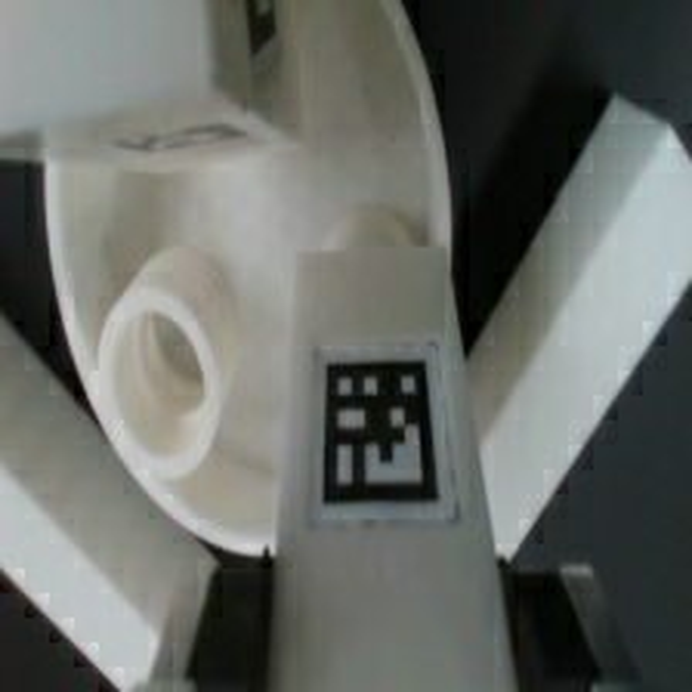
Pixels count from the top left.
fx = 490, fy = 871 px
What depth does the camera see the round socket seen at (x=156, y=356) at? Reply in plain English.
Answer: It's 6.0 inches away.
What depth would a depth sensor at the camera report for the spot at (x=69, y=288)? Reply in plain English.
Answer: The spot at (x=69, y=288) sits about 5.4 inches away.
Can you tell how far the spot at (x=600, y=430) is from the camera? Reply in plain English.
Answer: Roughly 6.2 inches from the viewpoint.
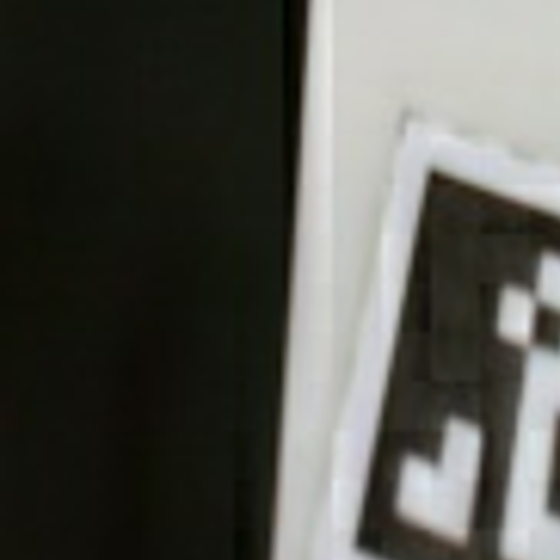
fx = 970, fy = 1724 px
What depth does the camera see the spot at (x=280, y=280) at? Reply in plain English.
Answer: It's 4.7 inches away.
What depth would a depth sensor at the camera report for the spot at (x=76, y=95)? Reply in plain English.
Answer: The spot at (x=76, y=95) sits about 5.2 inches away.
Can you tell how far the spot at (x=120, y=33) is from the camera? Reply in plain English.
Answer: Roughly 5.3 inches from the viewpoint.
